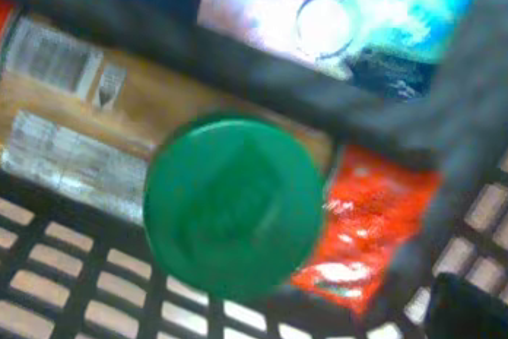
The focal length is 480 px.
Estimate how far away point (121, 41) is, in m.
0.25
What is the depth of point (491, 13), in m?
0.25
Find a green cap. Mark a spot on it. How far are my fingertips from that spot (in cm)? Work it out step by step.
Where the fingertips would meet: at (191, 299), depth ≈ 9.5 cm
Green cap: at (234, 186), depth ≈ 16.2 cm
Forward = object depth − fingertip depth = 16.2 − 9.5 = 6.7 cm
Right of the fingertips ≈ 1.4 cm
Down from the fingertips ≈ -1.4 cm
Distance = √(forward² + right² + down²) = √(6.7² + 1.4² + (-1.4)²) = 7.0 cm
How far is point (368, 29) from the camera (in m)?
0.20
